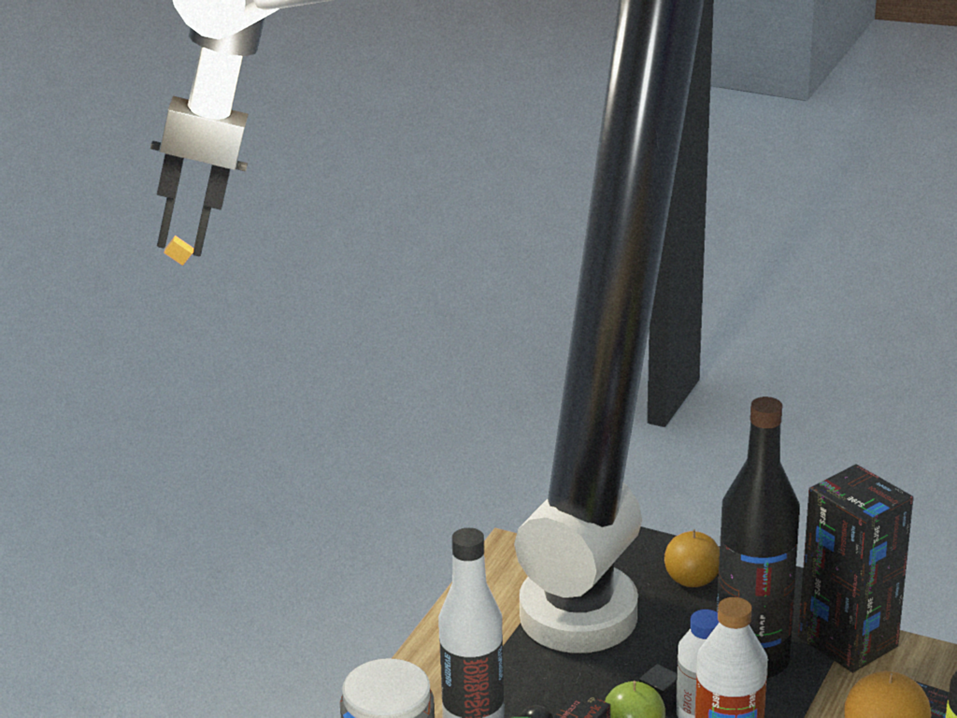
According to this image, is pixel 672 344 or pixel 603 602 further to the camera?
pixel 672 344

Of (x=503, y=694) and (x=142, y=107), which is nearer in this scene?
(x=503, y=694)

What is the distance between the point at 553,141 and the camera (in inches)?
183.11

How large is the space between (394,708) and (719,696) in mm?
295

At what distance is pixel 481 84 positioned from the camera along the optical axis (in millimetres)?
4946

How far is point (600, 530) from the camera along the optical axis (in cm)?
205.1

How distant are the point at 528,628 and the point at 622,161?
0.551m

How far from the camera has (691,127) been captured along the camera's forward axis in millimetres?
3385

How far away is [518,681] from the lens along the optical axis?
2068 mm

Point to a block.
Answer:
[178,251]

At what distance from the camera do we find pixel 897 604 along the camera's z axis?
2068 mm

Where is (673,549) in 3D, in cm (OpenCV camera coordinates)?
(20.7, 20.2, 217.8)

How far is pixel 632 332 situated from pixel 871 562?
33.9cm

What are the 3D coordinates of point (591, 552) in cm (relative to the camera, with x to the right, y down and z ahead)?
(11.2, 19.1, 203.1)

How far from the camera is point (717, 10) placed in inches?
189.00

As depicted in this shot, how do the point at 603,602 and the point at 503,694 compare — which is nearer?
the point at 503,694

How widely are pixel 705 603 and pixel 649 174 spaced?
0.555 metres

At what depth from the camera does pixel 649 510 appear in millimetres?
3378
